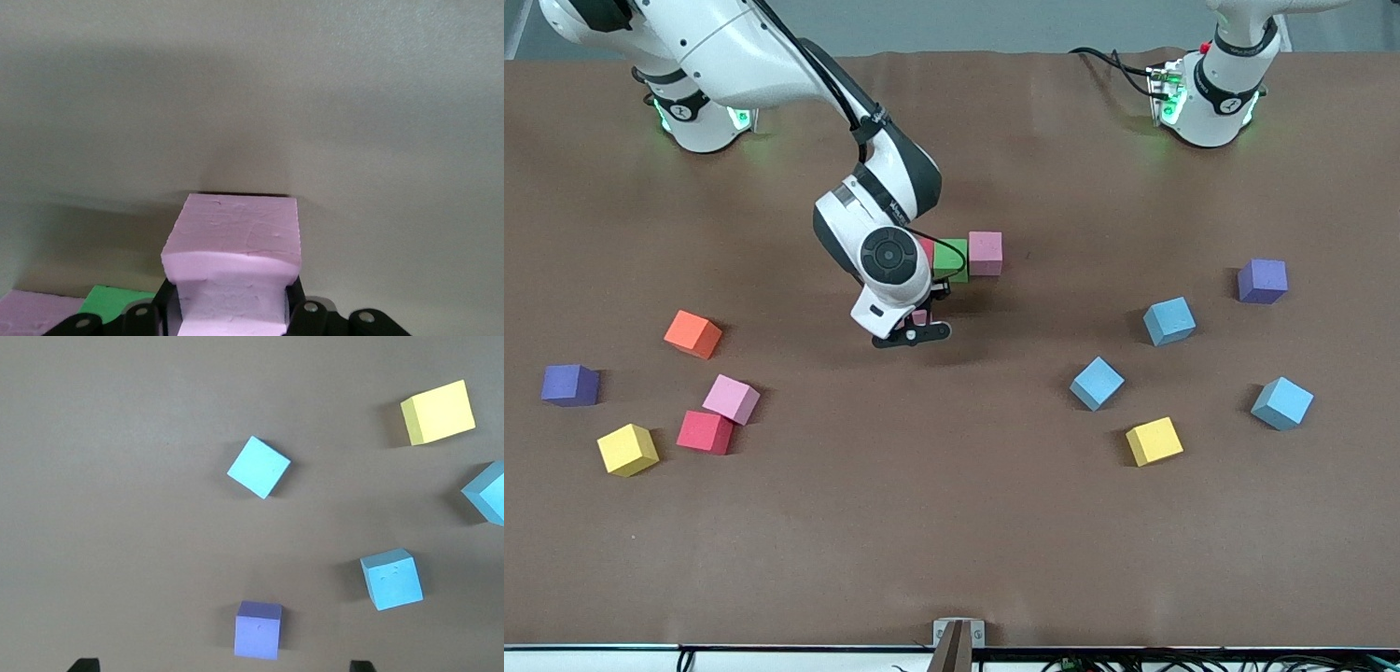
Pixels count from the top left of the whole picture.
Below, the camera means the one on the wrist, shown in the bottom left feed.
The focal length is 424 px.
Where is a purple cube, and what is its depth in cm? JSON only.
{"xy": [256, 628], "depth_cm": 58.1}
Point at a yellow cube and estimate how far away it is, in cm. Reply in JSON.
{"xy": [438, 413], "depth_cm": 51.2}
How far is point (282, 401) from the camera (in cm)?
58.8
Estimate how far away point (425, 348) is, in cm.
55.8
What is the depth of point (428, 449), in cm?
57.7
